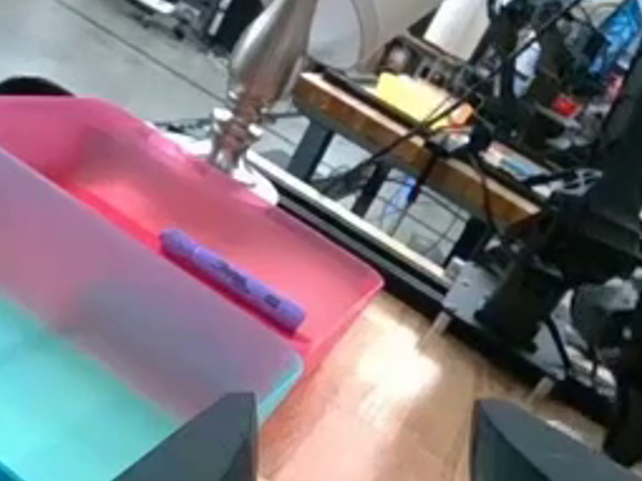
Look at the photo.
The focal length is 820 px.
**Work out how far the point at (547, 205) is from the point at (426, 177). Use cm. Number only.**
116.3

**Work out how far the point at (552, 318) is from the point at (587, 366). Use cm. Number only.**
5.6

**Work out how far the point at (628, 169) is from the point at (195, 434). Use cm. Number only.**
67.3

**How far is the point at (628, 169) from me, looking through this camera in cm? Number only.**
69.9

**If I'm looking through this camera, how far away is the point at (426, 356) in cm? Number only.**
66.7

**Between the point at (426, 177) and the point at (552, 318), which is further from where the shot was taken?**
point at (426, 177)

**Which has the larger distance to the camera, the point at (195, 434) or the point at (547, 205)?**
point at (547, 205)

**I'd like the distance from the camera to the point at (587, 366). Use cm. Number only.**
76.4

